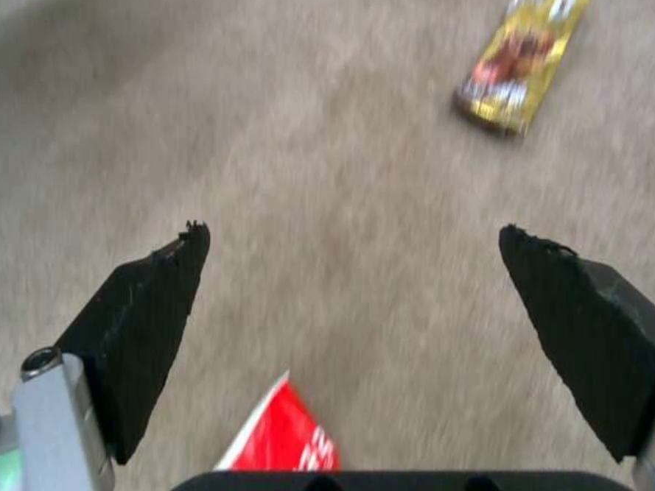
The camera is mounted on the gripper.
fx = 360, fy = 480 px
Does the red wrapper at column 286, row 439 appear deeper in the image than the candy-bar wrapper at column 523, row 61?
A: Yes
B: No
B
Is the distance from the camera to point column 480, row 161 greater than the distance to point column 20, row 344?
A: No
B: Yes
B
Is point column 430, row 216 at a shallower depth than point column 178, row 24?
A: No
B: Yes
B
